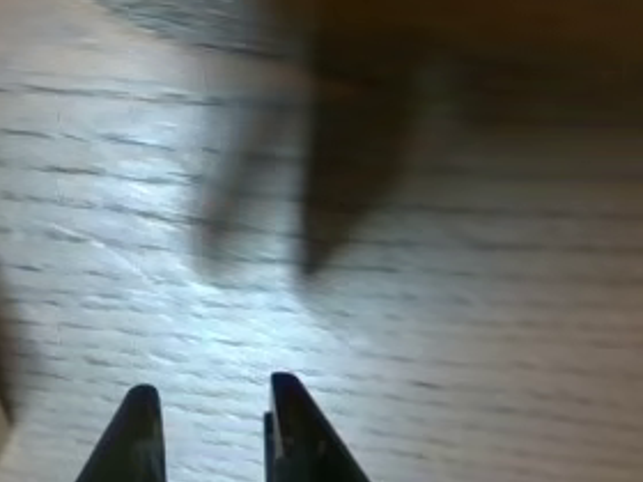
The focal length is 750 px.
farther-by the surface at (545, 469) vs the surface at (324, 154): 1.2 inches
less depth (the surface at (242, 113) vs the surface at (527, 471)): The surface at (242, 113)
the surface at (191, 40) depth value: 3.5 inches
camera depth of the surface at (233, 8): 3.4 inches
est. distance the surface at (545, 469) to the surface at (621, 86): 2.5 inches
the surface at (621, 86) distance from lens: 3.6 inches
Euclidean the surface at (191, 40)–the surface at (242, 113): 0.5 inches
